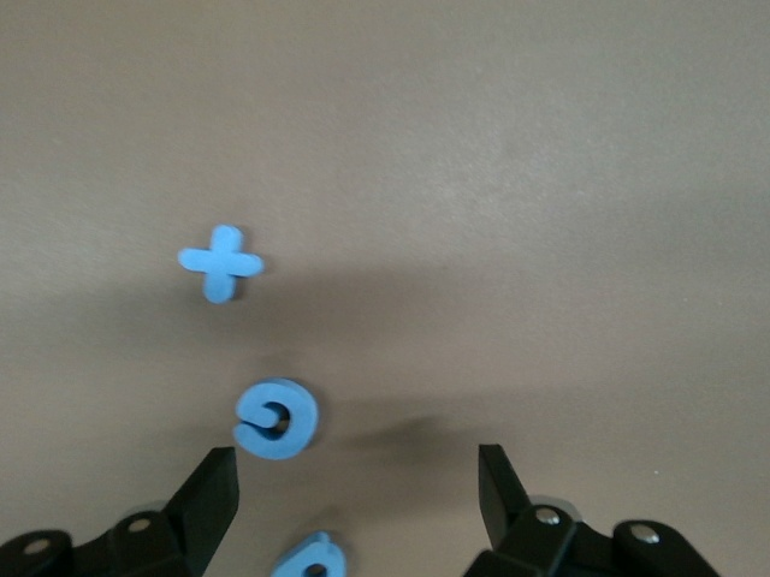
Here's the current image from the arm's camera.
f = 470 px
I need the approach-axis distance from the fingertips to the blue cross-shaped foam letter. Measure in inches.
0.9
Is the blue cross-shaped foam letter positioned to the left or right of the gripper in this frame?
left
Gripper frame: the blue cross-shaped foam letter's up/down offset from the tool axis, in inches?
2.7 up
